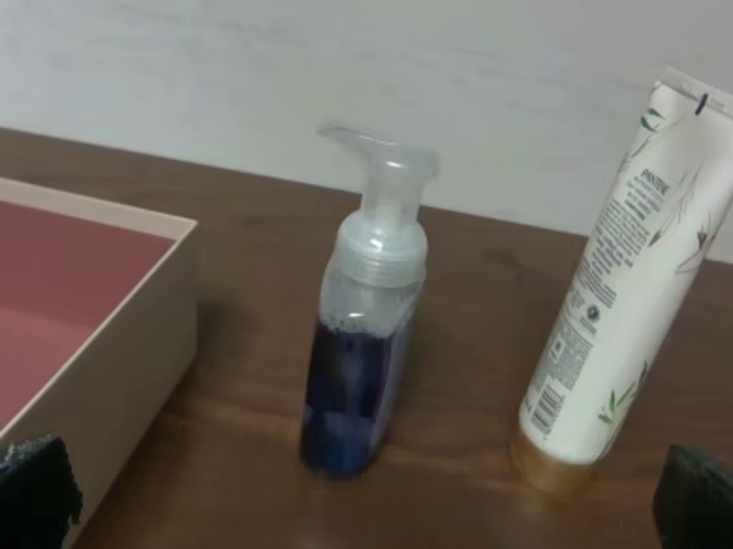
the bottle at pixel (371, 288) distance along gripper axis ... 0.161m
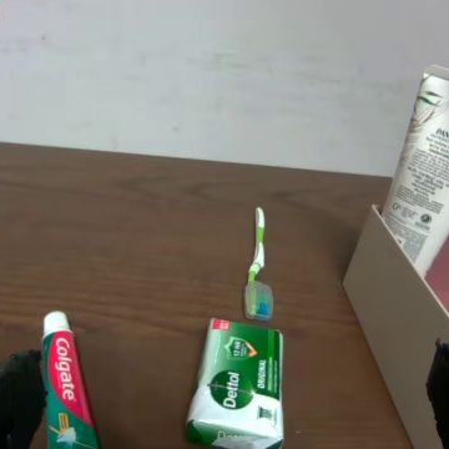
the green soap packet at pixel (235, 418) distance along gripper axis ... 0.092m
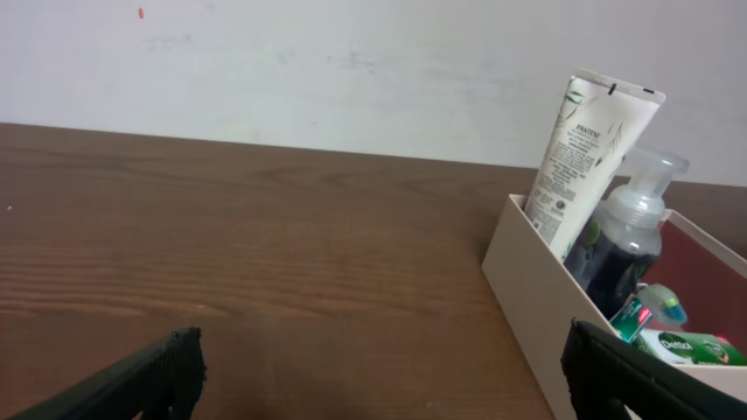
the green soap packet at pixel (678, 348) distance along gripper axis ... 0.157m
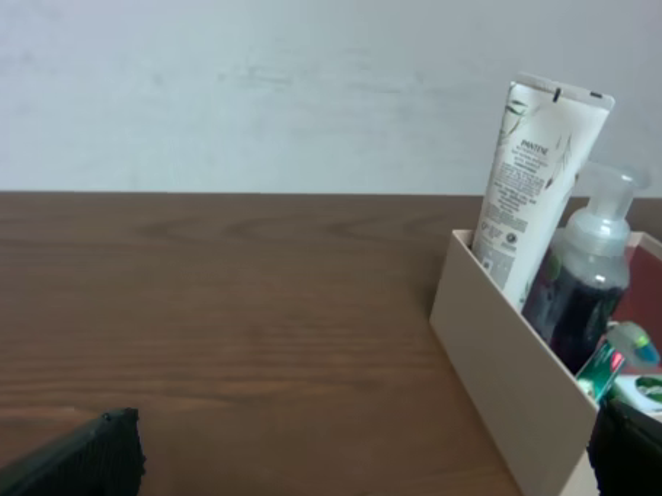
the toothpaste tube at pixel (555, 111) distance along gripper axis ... 0.235m
